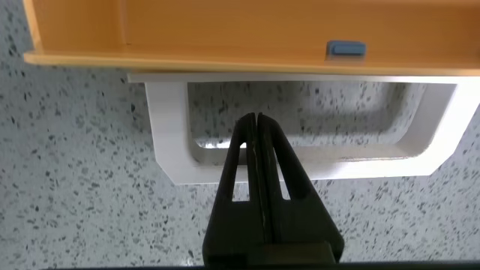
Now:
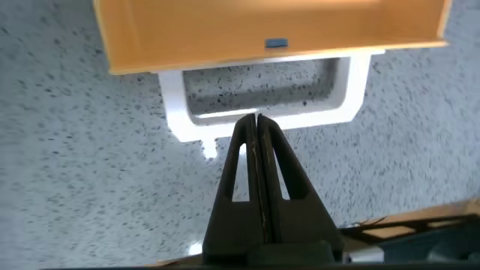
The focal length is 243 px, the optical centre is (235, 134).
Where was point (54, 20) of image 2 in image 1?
[46, 153]
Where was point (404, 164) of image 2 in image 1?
out of view
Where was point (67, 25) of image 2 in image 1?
[61, 158]
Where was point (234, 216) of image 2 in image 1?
on the gripper
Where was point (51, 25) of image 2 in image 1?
[42, 158]
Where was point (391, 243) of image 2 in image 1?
out of view
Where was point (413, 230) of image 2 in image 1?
out of view
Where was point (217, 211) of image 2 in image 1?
on the gripper
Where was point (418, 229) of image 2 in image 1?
out of view
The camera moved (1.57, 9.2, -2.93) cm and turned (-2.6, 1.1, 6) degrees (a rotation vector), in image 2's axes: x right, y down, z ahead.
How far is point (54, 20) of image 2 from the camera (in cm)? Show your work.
Same point in image 1: (46, 153)
Lens distortion: small
Without the rotation = (46, 153) rotated by (2.6, -1.1, -6) degrees = (42, 162)
Disparity in y = 162 − 20 = 142 px
Pixels from centre = 162 − 134 = 28 px
Depth = (focal length × move down − pixels from centre × move ahead) / disparity = (243 × 9.2 − 28 × (-2.93)) / 142 = (2235.6 − (-82.04)) / 142 = 2317.64 / 142 = 16.3 cm
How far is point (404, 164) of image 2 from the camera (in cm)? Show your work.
Same point in image 1: out of view, so can't triangulate
Depth ≈ 26.6 cm
